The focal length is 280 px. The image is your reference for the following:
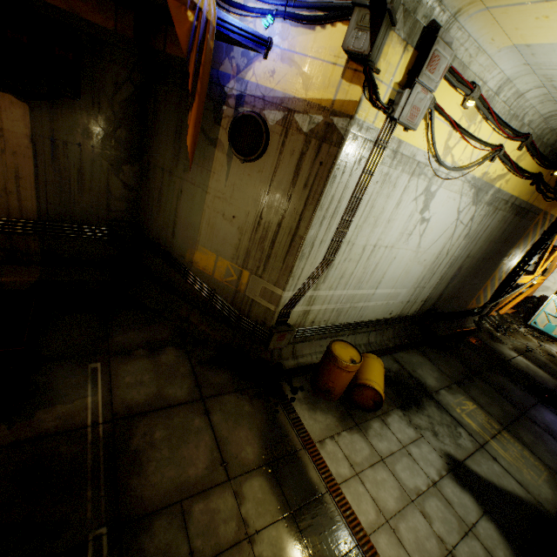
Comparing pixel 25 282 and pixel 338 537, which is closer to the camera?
pixel 338 537

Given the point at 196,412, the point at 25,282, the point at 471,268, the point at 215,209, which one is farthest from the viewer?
the point at 471,268

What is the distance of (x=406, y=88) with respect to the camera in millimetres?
4363

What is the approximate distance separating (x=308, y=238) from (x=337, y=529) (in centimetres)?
472

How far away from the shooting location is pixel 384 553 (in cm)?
421

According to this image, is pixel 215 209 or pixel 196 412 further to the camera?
pixel 215 209

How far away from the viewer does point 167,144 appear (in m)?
5.85

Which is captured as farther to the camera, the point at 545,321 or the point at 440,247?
the point at 545,321

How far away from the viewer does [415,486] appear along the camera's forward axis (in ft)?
17.3

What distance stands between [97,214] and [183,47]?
166 inches

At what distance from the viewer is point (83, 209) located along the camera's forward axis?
6.29 m

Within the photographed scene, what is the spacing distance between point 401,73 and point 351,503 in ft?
22.8

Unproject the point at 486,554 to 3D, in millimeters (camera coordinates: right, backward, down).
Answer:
(3465, -4648, 4612)

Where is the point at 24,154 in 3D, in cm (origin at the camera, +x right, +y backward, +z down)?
(-486, -533, -237)

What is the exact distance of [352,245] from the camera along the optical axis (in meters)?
5.99

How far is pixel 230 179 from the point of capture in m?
5.50

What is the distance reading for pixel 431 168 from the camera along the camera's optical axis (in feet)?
19.0

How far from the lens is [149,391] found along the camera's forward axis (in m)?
5.20

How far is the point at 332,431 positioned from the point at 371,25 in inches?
266

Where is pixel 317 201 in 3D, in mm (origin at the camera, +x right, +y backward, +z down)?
(686, -4930, -1363)

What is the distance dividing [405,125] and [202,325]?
5.93 meters

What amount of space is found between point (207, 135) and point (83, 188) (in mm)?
3053

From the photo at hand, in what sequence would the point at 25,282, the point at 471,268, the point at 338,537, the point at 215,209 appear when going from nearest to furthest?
the point at 338,537 < the point at 215,209 < the point at 25,282 < the point at 471,268
